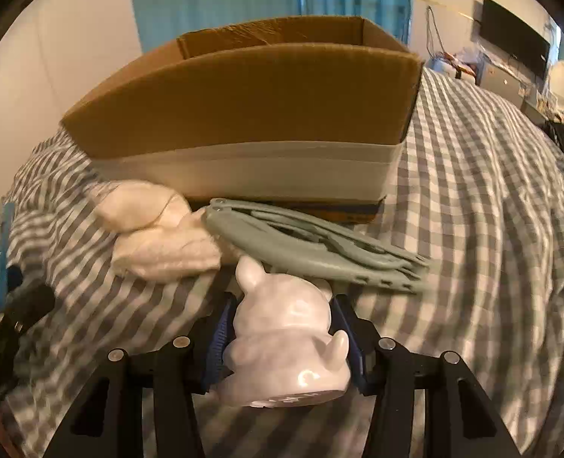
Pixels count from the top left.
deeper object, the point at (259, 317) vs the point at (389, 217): the point at (389, 217)
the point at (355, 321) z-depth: 85 mm
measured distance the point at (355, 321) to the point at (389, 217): 85 mm
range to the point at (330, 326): 93 mm
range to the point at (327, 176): 115 mm
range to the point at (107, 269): 139 mm
